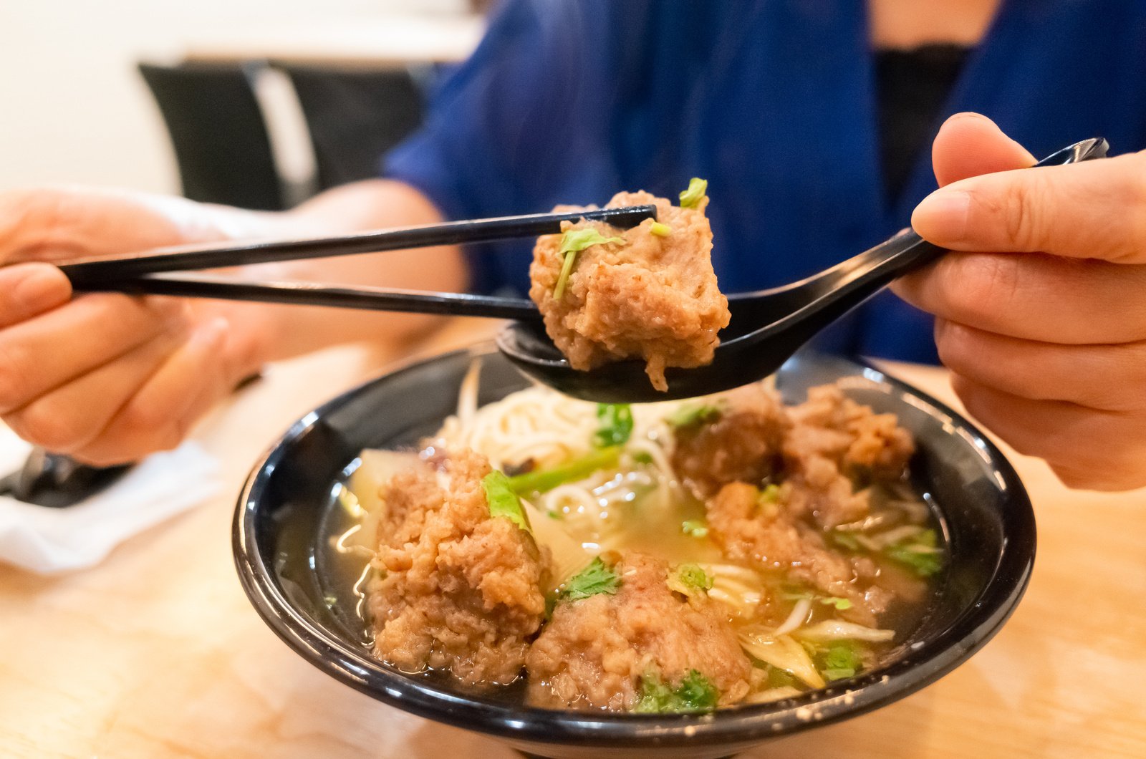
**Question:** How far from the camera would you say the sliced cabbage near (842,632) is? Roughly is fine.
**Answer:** Approx. 9 inches

